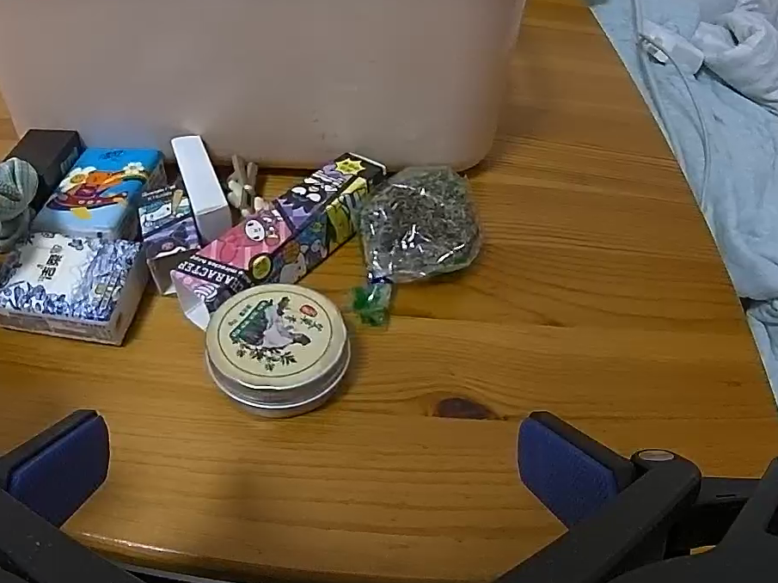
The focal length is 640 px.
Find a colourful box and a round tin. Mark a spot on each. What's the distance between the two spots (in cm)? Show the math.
Colourful box: pixel (310, 220), depth ≈ 27.9 cm
Round tin: pixel (277, 345), depth ≈ 23.4 cm
Gap across the image ≈ 5.0 cm
Depth gap = 27.9 - 23.4 = 4.5 cm
Straight-line distance = √(gap across the image² + depth gap²) = √(5.0² + 4.5²) = 6.7 cm
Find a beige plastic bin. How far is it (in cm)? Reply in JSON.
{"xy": [286, 22], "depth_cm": 26.3}
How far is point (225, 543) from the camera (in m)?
0.200
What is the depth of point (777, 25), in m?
0.664
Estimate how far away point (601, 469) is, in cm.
9.7
